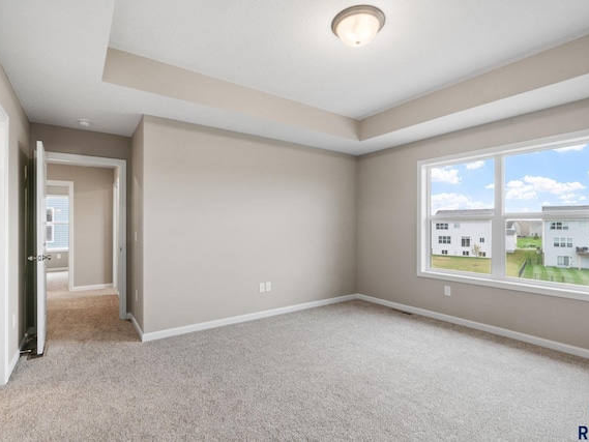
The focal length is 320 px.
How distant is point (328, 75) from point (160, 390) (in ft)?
10.2

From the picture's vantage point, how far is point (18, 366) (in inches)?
110

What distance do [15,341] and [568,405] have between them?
4.43m

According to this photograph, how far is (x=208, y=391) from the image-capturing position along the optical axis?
2.40 m

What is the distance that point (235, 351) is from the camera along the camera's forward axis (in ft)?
10.4

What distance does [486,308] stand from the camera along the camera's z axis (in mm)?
3760

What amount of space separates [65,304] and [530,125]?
6.57 m

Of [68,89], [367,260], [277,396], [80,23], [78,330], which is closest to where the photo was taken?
[80,23]

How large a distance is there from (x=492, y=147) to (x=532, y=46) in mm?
1246

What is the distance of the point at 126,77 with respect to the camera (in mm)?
2764

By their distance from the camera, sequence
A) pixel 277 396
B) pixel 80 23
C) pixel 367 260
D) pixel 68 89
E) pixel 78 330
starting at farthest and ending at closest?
pixel 367 260
pixel 78 330
pixel 68 89
pixel 277 396
pixel 80 23

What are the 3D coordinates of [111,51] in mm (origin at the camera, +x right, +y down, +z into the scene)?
(-1538, -1423, 2699)

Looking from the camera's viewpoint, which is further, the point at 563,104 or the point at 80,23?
the point at 563,104

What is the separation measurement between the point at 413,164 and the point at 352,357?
9.14 feet

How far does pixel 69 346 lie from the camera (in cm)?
327

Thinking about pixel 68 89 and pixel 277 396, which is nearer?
pixel 277 396

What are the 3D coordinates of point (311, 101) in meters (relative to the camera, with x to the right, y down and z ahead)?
(0.20, -1.43, 3.87)

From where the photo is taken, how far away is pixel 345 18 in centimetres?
220

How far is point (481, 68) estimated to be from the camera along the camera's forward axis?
10.00 feet

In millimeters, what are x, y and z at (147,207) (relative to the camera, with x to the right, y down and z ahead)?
(-1588, -145, 3476)

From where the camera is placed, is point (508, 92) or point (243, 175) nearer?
point (508, 92)

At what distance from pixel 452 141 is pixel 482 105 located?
0.95 metres

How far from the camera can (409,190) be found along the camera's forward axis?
4.56 m
